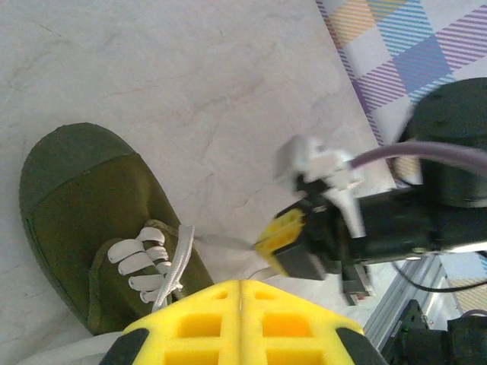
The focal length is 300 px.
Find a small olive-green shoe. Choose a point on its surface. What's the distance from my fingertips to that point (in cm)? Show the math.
Where the fingertips would meet: pixel (241, 296), depth: about 9.3 cm
Small olive-green shoe: pixel (90, 194), depth: about 20.6 cm
Ahead = object depth - fingertip depth = 20.6 - 9.3 = 11.3 cm
Right of the fingertips: about -10.4 cm
Down from the fingertips: about -2.8 cm
Straight-line distance = sqrt(ahead^2 + right^2 + down^2) = sqrt(11.3^2 + (-10.4)^2 + (-2.8)^2) = 15.6 cm
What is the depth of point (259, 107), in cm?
42.3
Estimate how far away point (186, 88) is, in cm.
34.4
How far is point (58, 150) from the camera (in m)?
0.20
